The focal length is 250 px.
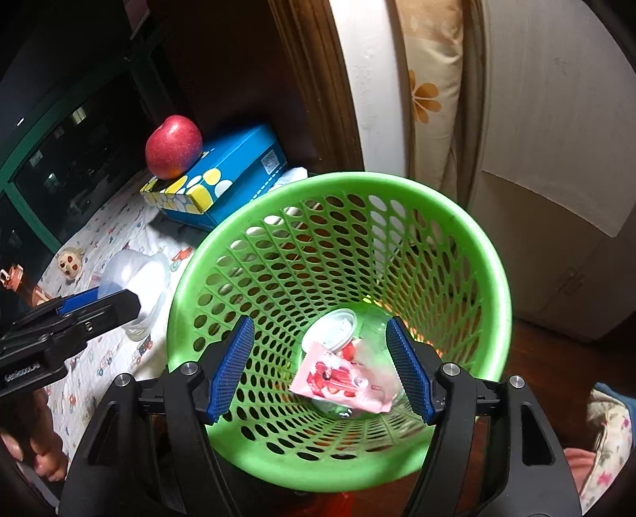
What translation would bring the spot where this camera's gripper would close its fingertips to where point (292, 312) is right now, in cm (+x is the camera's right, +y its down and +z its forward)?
(-4.2, 4.5, 22.5)

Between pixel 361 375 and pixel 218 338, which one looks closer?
pixel 218 338

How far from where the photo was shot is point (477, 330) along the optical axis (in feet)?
0.460

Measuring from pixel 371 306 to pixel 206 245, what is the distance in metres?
0.266

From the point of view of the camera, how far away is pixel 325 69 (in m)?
0.232

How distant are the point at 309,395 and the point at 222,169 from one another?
0.290 metres

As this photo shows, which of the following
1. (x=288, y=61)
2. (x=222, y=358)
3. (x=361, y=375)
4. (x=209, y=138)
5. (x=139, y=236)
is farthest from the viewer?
(x=139, y=236)

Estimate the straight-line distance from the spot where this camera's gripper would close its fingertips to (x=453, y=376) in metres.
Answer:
0.076

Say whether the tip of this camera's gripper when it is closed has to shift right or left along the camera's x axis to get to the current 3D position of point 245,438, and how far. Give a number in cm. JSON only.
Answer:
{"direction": "left", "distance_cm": 5.1}

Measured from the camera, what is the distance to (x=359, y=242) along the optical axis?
300 mm

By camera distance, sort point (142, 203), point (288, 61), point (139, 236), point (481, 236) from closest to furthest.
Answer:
point (481, 236)
point (288, 61)
point (139, 236)
point (142, 203)

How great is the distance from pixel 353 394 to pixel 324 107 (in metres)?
0.358

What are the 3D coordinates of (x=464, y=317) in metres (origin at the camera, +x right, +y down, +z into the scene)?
(0.120, 0.050, 0.174)

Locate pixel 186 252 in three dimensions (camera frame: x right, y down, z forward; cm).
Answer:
(-19.2, -0.6, 31.4)

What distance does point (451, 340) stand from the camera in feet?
0.642

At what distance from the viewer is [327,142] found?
308 mm

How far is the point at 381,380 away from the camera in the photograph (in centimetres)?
28.5

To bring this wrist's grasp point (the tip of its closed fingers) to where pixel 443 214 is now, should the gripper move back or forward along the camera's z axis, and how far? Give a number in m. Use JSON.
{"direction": "forward", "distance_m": 0.060}

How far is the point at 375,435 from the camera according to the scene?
15.7 centimetres

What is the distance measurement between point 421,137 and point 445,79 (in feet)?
0.547

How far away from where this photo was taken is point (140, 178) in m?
0.639

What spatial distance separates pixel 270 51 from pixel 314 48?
52mm

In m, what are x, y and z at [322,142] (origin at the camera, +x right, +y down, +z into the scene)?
(0.003, -0.153, 0.305)

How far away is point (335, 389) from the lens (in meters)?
0.268

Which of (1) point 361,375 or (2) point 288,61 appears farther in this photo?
(1) point 361,375

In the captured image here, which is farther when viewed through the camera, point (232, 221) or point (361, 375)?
point (361, 375)

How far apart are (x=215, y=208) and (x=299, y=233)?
0.108 metres
